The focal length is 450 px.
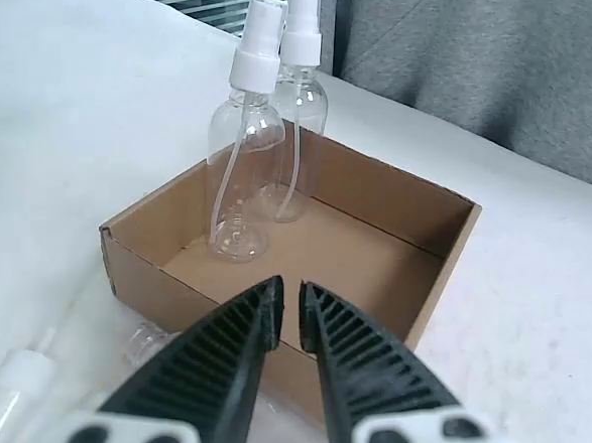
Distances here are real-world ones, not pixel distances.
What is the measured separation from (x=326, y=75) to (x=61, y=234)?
0.370m

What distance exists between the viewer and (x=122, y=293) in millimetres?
247

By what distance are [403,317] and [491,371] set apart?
0.179 ft

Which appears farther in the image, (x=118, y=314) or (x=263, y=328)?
(x=118, y=314)

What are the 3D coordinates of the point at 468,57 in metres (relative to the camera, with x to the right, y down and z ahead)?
(0.165, -0.157, 0.431)

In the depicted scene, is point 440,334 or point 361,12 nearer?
point 440,334

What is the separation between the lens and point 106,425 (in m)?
0.075

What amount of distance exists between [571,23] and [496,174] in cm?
13.3

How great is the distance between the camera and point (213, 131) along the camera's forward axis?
0.828 ft

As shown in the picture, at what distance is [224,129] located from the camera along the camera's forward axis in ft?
0.810

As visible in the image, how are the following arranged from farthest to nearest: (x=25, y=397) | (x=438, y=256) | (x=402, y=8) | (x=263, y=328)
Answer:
1. (x=402, y=8)
2. (x=438, y=256)
3. (x=25, y=397)
4. (x=263, y=328)

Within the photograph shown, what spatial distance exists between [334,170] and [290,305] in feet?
0.357

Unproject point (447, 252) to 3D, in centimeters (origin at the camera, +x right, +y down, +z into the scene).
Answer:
(10.3, 2.1, 30.7)

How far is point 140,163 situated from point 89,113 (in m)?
0.086

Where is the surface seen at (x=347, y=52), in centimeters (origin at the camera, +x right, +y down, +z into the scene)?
(6.0, -19.6, 52.7)

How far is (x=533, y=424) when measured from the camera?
22.6 centimetres

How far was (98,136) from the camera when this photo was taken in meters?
0.378

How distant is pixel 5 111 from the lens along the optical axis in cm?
39.1

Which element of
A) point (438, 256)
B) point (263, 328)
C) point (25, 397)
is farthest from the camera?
point (438, 256)

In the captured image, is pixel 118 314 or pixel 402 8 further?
pixel 402 8

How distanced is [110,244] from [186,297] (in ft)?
0.153

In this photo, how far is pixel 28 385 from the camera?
8.37 inches

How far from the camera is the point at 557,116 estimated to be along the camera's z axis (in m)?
0.410
